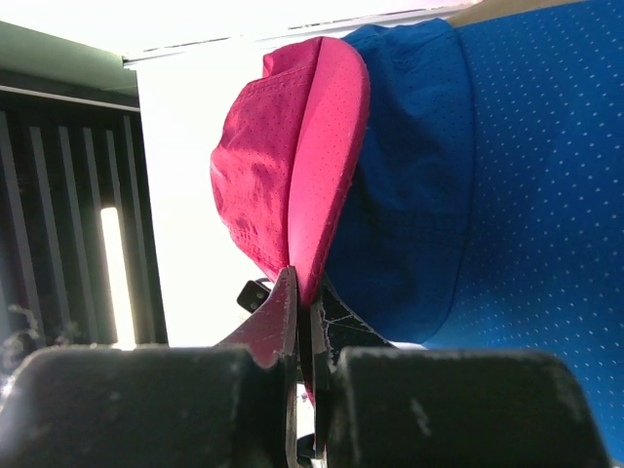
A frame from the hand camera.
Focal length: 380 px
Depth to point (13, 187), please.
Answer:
2.224 m
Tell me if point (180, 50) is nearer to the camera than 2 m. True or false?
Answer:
true
